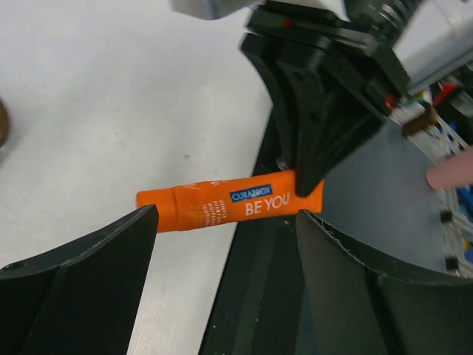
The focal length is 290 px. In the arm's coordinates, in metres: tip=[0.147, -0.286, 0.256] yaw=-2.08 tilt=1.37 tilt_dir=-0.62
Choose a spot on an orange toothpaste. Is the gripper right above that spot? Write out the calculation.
Orange toothpaste: at (208, 203)
Going straight down, the gripper lands at: (138, 275)
Offset right in the picture: about 0.005 m
Offset up in the picture: about 0.020 m
Picture right, in the arm's axes = (cos(yaw), sin(yaw)) = (cos(-2.08), sin(-2.08)) = (-0.487, -0.873)
Picture up, in the arm's axes = (-sin(yaw), cos(yaw)) = (0.873, -0.487)
Move = offset right * picture right + offset up * picture up = 0.005 * (-0.487, -0.873) + 0.020 * (0.873, -0.487) = (0.015, -0.014) m
New position = tip + move = (0.147, -0.286) + (0.015, -0.014) = (0.162, -0.300) m
Distance to move = sqrt(0.015^2 + (-0.014)^2) = 0.021 m
Lined up (within 0.02 m)? 0.021 >= 0.02, so no
